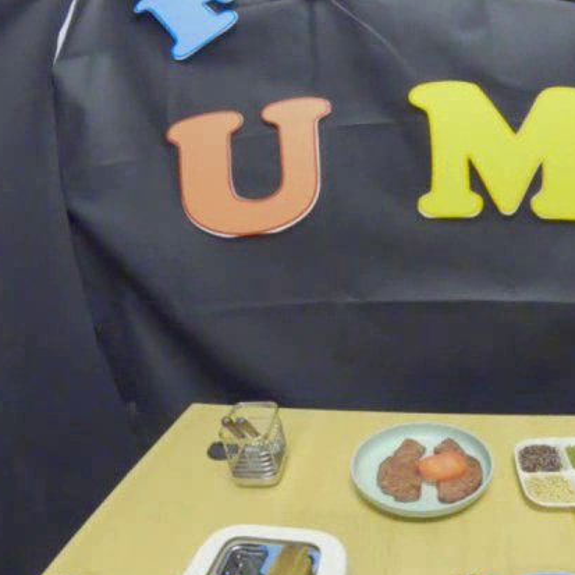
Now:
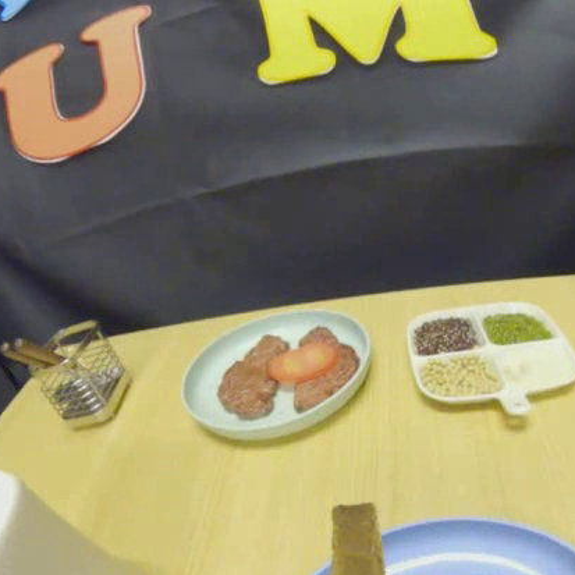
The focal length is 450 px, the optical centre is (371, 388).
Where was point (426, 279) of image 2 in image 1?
[518, 405]
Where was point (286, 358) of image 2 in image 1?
[429, 460]
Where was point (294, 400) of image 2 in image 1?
[437, 492]
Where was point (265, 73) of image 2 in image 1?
[424, 205]
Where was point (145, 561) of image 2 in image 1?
out of view
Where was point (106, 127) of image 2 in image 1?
[278, 219]
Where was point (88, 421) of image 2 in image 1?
[258, 482]
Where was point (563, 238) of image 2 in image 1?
out of view
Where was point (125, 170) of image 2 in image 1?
[290, 266]
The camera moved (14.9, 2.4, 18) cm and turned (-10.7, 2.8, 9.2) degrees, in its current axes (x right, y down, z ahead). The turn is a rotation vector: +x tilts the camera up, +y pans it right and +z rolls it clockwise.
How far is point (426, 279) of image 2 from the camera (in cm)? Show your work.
Same point in image 1: (518, 405)
Lens distortion: too large to triangulate
Depth by eye ≈ 70.8 cm
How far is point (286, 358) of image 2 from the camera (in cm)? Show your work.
Same point in image 1: (429, 460)
Lens distortion: too large to triangulate
Depth by eye ≈ 45.5 cm
